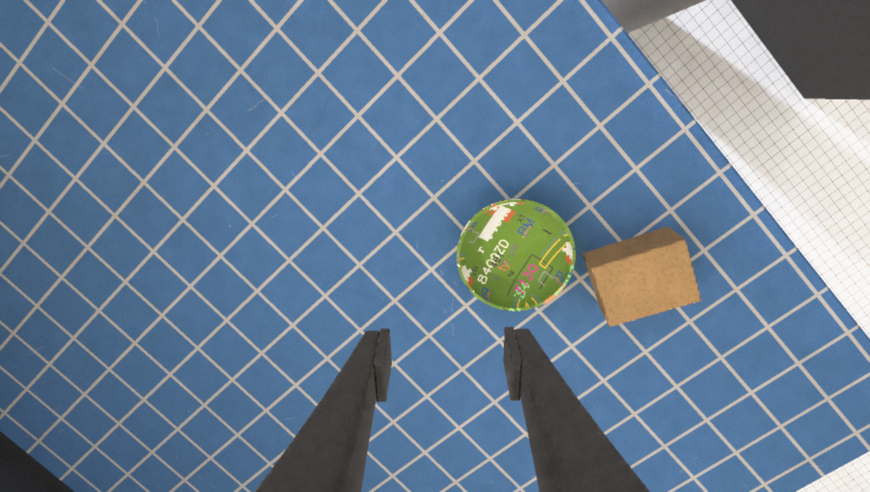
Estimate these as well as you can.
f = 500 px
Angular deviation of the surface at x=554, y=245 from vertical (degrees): 53
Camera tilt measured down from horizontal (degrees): 72
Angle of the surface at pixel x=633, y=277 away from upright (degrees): 90
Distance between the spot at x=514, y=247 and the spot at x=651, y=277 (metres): 0.098
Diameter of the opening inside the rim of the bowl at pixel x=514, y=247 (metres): 0.081
